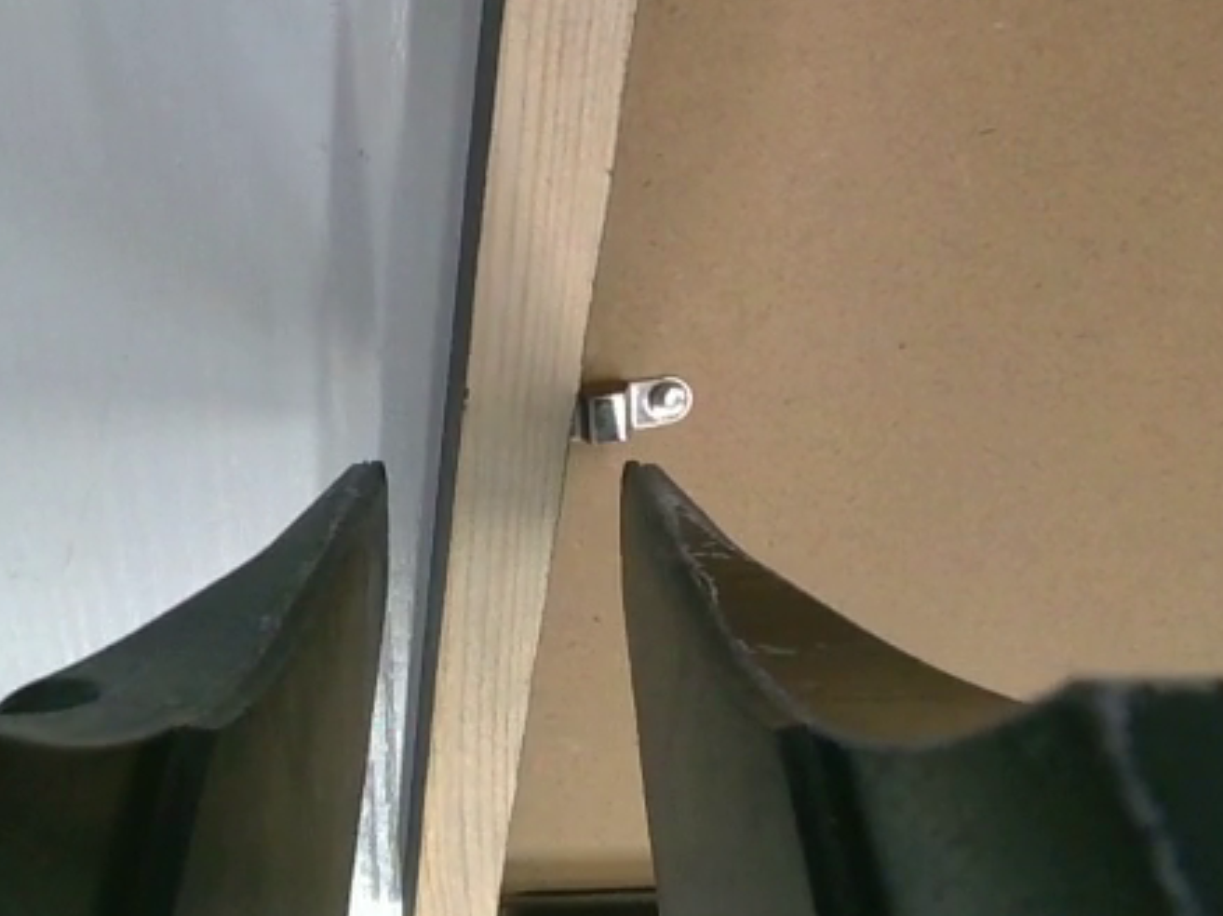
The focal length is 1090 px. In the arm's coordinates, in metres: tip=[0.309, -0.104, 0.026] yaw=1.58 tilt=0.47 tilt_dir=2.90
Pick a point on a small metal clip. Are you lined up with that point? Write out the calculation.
Small metal clip: at (649, 403)
Where the gripper would land: (504, 493)
Error right in the picture ≈ 0.023 m
Error up in the picture ≈ 0.006 m
Picture right, in the arm's axes = (cos(yaw), sin(yaw)) = (cos(1.58), sin(1.58)) = (-0.009, 1.000)
Picture up, in the arm's axes = (-sin(yaw), cos(yaw)) = (-1.000, -0.009)
Move = error right * picture right + error up * picture up = 0.023 * (-0.009, 1.000) + 0.006 * (-1.000, -0.009) = (-0.006, 0.023) m
New position = tip + move = (0.309, -0.104) + (-0.006, 0.023) = (0.303, -0.081) m
Length of the move = sqrt((-0.006)^2 + 0.023^2) = 0.024 m
Lined up (within 0.02 m)? 0.024 >= 0.02, so no
